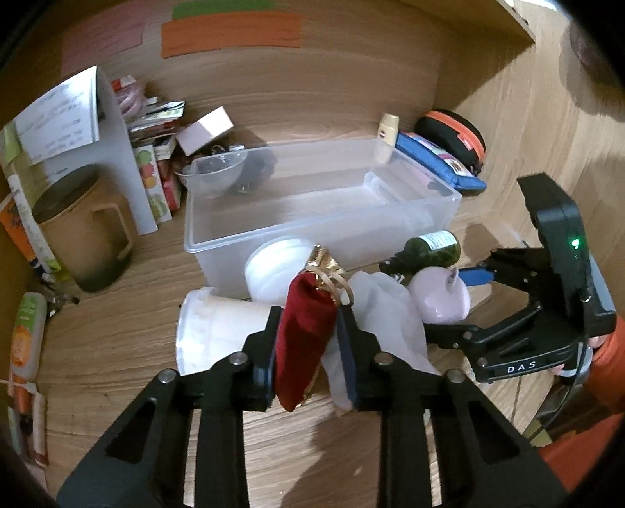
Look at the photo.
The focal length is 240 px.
> So how far away from us is point (x=216, y=330) in this picture?
11.3 cm
> Depth of point (x=381, y=93) from the viewer?
36.3 cm
> What's the z-distance of point (x=141, y=212) from the camera?
22.9 cm
> Estimate how far from the lens point (x=465, y=416) is.
4.5 cm
> What's the z-distance of point (x=420, y=207) from the camera?
19.6 cm
